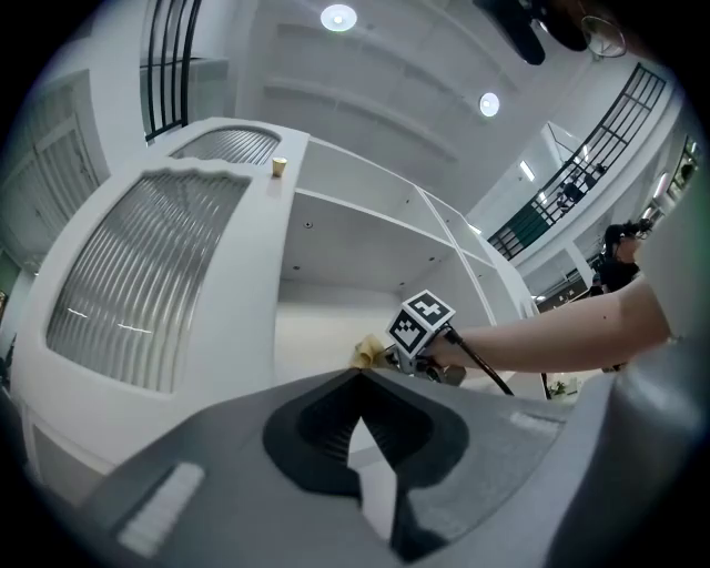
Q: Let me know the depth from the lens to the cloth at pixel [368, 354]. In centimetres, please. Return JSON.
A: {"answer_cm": 36.0}
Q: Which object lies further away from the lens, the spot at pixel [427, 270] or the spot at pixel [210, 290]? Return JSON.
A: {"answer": "spot at pixel [427, 270]"}
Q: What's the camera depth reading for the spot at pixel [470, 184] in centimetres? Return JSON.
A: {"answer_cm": 299.8}
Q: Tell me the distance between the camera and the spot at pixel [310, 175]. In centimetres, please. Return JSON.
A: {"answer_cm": 45.4}
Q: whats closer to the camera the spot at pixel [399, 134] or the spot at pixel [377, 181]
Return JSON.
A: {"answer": "spot at pixel [377, 181]"}
